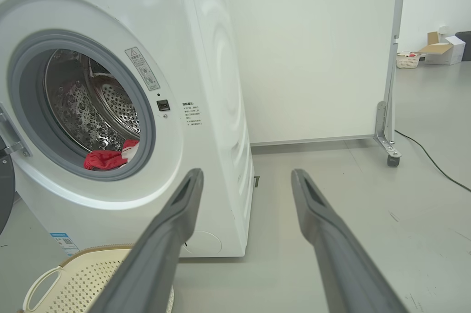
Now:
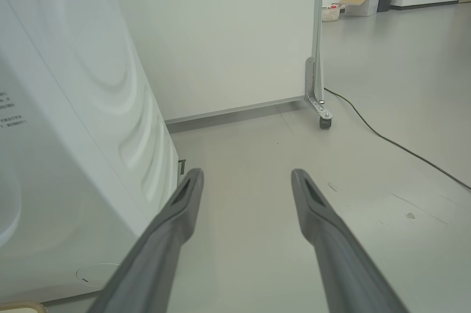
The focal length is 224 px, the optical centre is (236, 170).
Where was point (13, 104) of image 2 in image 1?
[199, 113]
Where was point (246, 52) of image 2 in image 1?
[324, 94]
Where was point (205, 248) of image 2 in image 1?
[270, 245]
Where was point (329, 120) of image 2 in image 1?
[397, 158]
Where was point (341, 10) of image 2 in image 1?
[421, 58]
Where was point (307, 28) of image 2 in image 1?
[382, 77]
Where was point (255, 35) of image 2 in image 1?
[334, 81]
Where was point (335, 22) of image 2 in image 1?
[413, 69]
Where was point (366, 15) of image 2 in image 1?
[448, 63]
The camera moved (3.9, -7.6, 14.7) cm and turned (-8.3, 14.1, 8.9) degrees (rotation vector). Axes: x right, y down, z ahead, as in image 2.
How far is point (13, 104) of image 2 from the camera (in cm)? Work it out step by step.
Same point in image 1: (199, 113)
Lens distortion: too large to triangulate
Depth ≈ 21.5 cm
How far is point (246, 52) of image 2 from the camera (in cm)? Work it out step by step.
Same point in image 1: (324, 94)
Lens distortion: small
Without the rotation = (324, 94) rotated by (8.3, -14.1, -8.9) degrees = (253, 53)
Disparity in x = 253 - 246 = 7 px, too small to triangulate
Depth ≈ 80.3 cm
